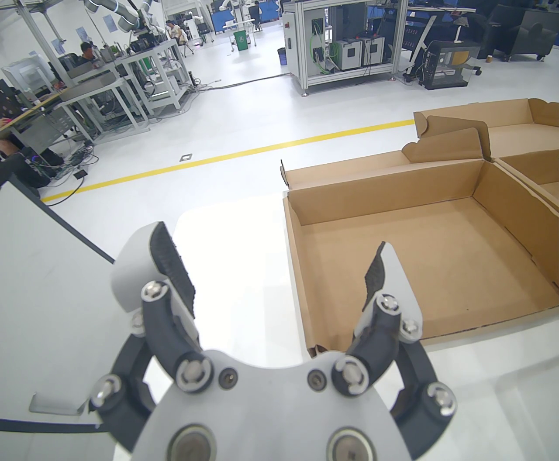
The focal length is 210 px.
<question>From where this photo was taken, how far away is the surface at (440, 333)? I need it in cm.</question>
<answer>Approx. 21.9 cm.</answer>
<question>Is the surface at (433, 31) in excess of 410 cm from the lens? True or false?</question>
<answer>False.</answer>
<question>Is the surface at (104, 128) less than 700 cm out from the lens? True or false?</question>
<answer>True.</answer>
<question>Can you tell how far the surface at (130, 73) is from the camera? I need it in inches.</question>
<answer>Approx. 105.8 in.</answer>
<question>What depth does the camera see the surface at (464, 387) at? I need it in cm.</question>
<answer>Approx. 18.9 cm.</answer>
